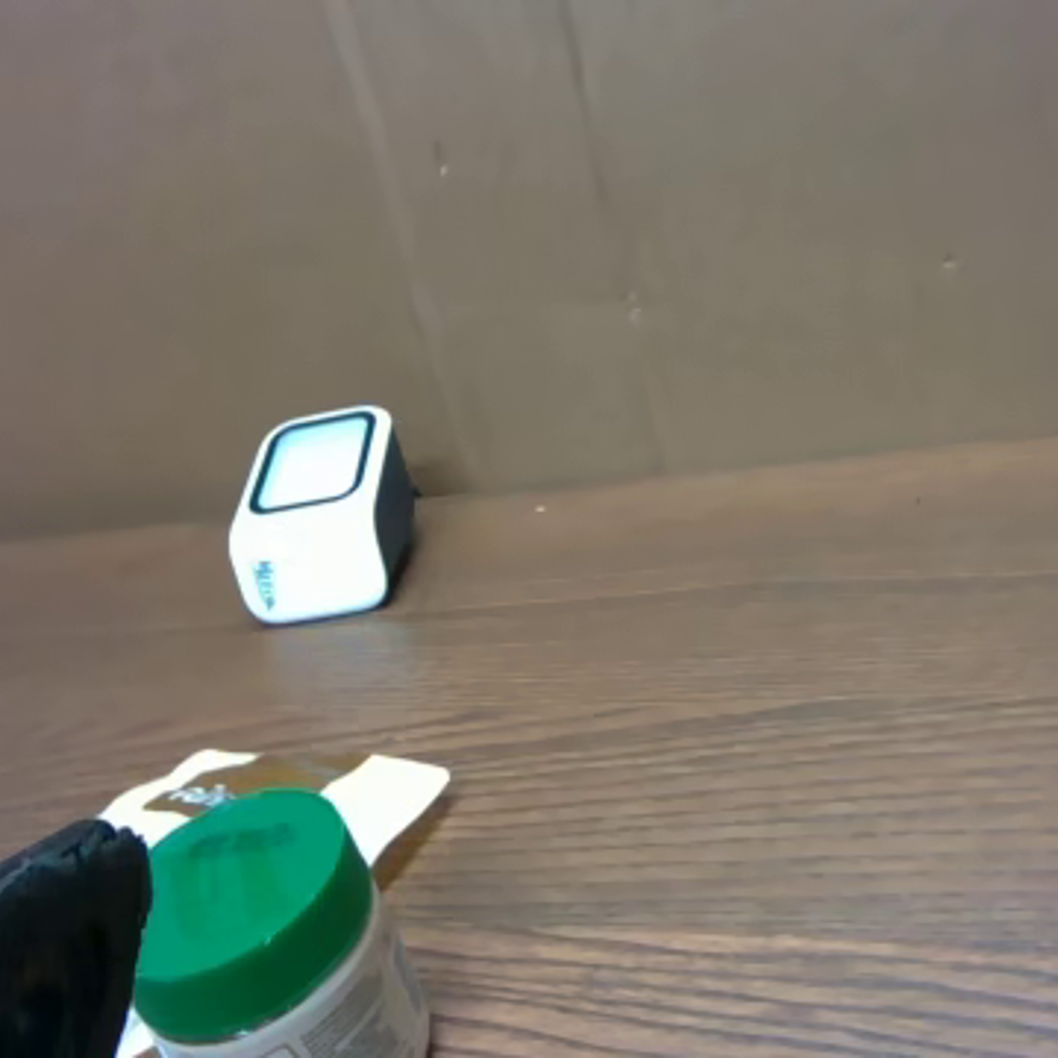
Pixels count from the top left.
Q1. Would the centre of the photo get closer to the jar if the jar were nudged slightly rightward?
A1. yes

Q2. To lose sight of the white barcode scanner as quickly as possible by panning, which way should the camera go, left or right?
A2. right

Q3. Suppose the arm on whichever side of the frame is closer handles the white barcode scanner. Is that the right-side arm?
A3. no

